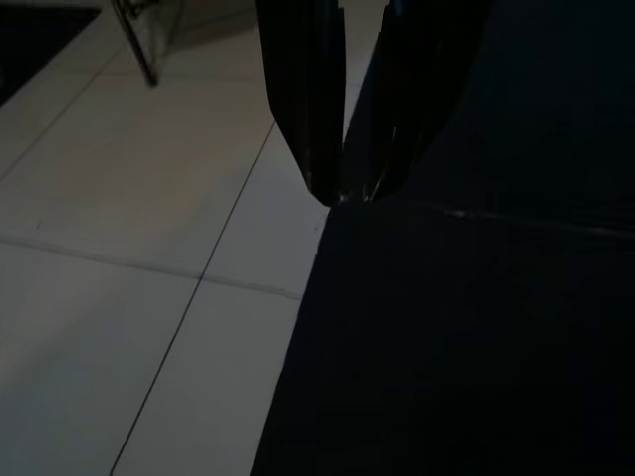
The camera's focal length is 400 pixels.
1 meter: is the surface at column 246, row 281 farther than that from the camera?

Nope

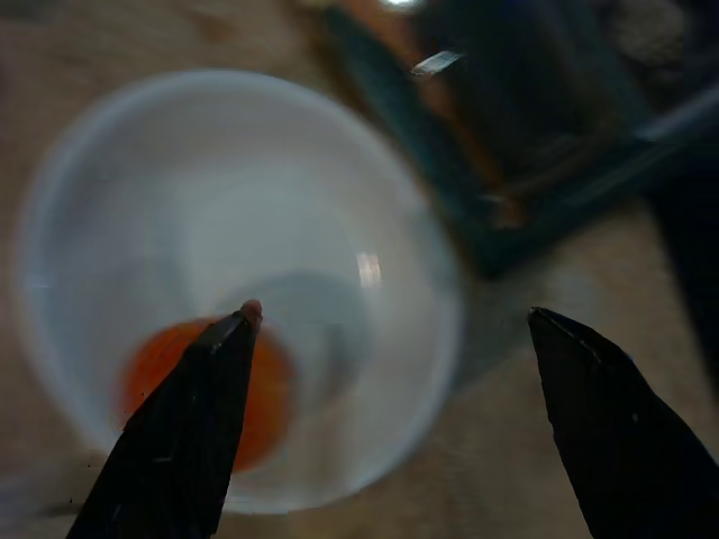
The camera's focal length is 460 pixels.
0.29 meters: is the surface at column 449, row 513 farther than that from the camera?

Nope

